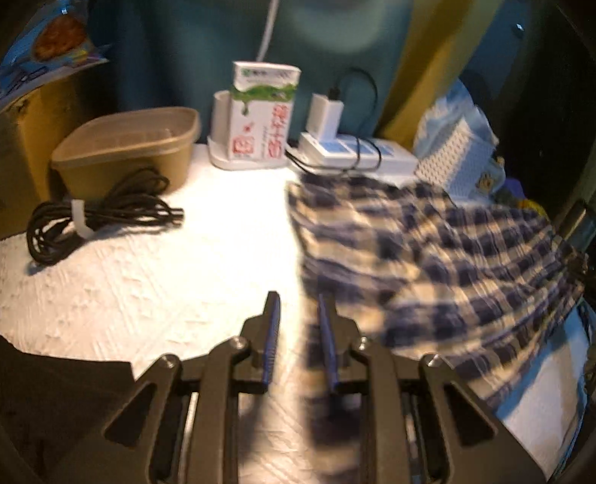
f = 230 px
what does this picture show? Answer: a two-fingered gripper reaches over a white textured surface with a plaid cloth, a coiled cable, a plastic tub and a small carton on it.
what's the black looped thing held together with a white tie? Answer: a coiled cable
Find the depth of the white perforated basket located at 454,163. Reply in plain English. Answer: I'd estimate 26.6 cm.
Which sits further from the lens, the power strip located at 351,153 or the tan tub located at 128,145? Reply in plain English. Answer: It would be the power strip.
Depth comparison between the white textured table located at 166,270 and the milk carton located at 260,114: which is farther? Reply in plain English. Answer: The milk carton, by depth.
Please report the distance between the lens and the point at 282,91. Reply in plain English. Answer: Close to 19.7 cm.
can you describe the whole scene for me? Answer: a dark gripper with two open fingers is over a white textured surface, with a crumpled plaid cloth on the right. on the left there's a bundled black cable in front of a lidded plastic tub, and a white, green and red carton stands near a power strip at the back. blue-green and yellow fabric hangs behind it all.
